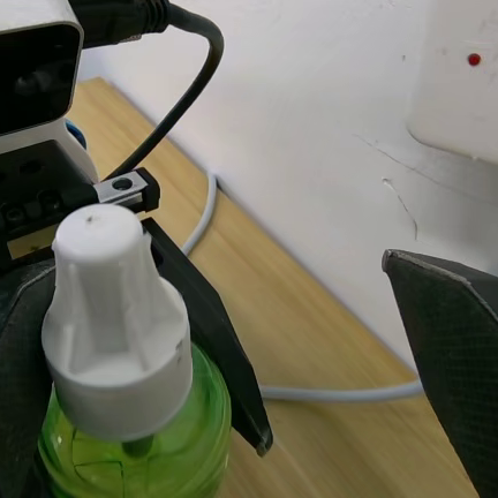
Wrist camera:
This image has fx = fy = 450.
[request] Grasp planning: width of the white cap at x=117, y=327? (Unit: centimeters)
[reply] 2.5 centimeters
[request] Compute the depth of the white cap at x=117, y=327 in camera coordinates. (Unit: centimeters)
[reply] 7.3 centimeters
